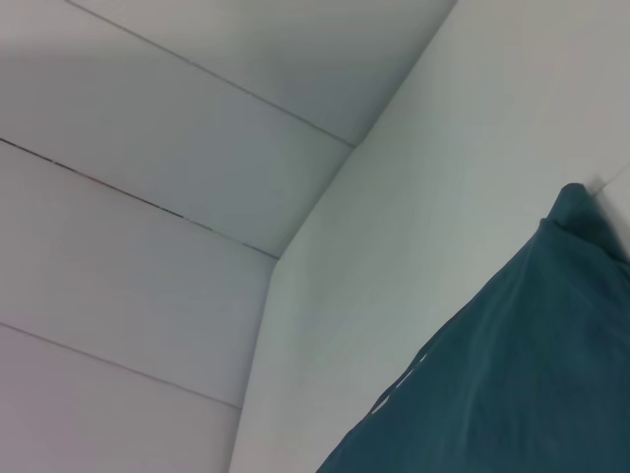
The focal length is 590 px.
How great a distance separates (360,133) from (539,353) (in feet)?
2.400

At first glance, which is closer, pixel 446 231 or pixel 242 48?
pixel 446 231

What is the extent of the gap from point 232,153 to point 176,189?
16.2 centimetres

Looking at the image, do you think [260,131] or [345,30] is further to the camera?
[260,131]

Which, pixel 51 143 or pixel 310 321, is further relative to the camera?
pixel 51 143

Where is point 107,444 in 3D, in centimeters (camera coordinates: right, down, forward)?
(-34.7, 33.4, 97.8)

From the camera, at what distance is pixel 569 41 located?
1.804ft

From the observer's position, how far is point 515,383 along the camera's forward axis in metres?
0.414

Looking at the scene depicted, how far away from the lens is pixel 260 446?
929 millimetres

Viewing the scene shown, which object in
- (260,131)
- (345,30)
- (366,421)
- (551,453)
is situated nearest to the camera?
(551,453)

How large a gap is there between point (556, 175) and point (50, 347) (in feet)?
2.889

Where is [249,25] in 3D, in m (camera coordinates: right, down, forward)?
(-0.113, -0.338, 0.948)

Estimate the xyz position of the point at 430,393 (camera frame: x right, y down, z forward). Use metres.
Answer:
(0.096, 0.135, 0.522)

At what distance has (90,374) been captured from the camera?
1.031 meters

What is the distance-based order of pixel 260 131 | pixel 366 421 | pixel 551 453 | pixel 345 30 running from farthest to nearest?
pixel 260 131, pixel 345 30, pixel 366 421, pixel 551 453

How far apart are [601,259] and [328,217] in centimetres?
73.9

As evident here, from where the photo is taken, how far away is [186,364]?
112.2 cm

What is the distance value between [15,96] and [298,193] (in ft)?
1.797

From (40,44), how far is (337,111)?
1.677 ft

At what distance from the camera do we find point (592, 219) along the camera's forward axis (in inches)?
16.41

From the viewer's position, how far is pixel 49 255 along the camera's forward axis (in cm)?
111.1

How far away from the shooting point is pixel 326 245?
1038 millimetres

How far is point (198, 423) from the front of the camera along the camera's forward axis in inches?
42.01
